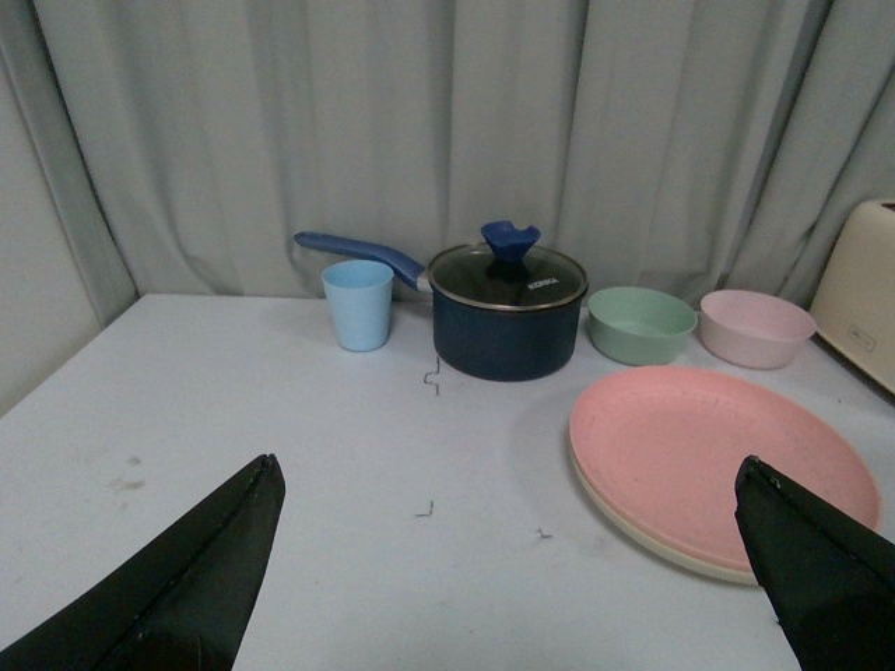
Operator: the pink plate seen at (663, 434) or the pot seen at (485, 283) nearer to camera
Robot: The pink plate.
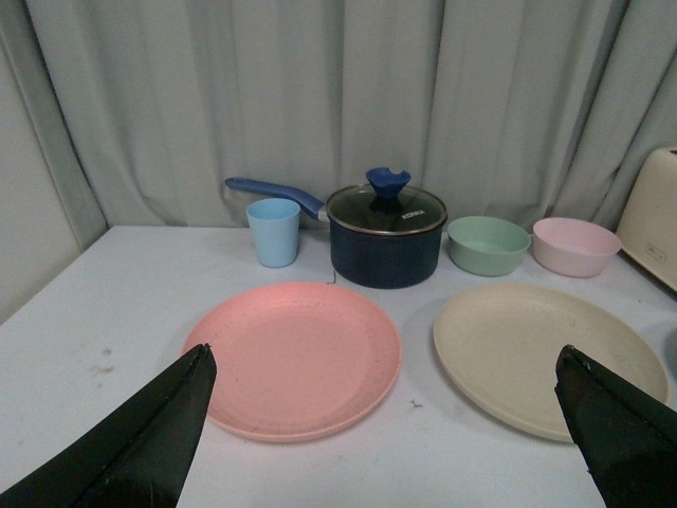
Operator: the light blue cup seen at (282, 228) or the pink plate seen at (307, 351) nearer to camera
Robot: The pink plate.
